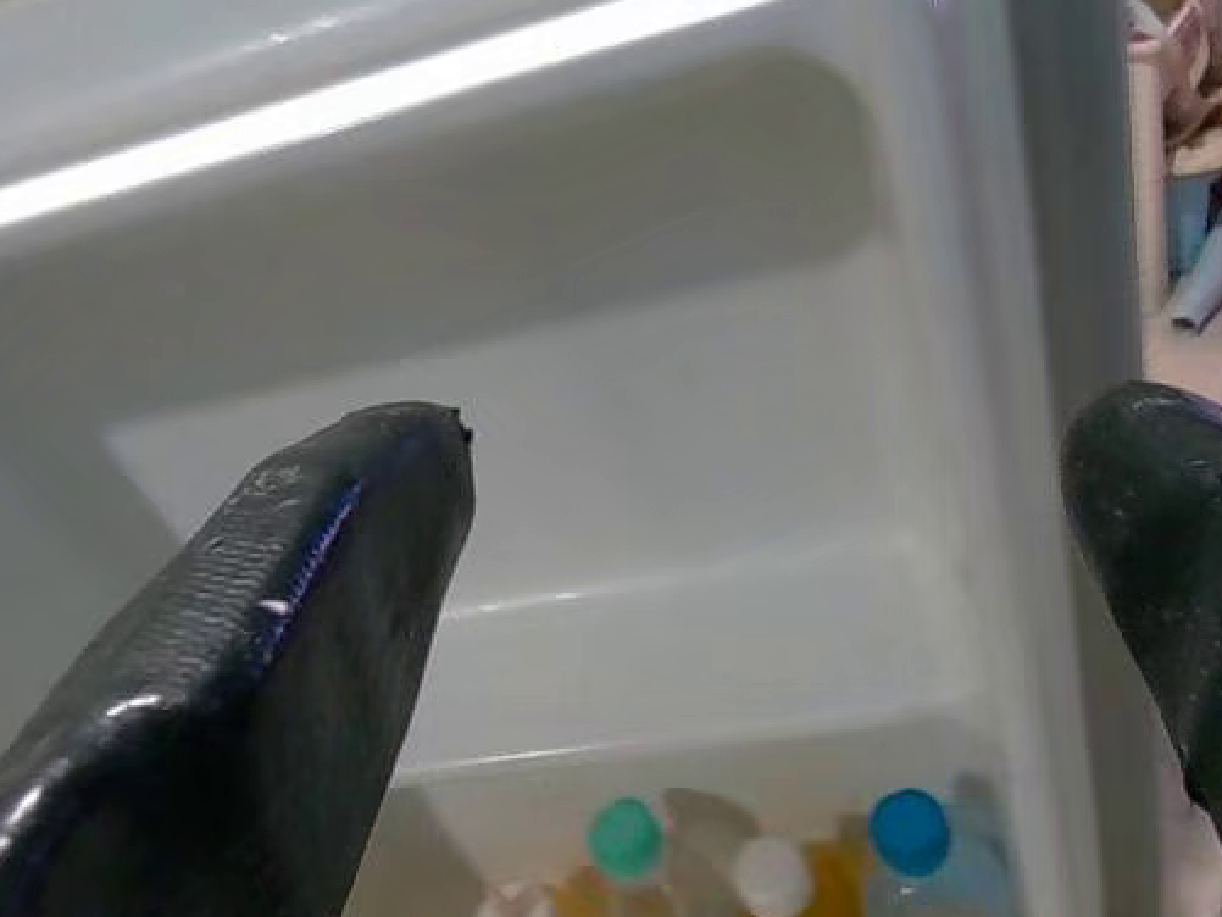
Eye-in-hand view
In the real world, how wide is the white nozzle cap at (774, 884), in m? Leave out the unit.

0.035

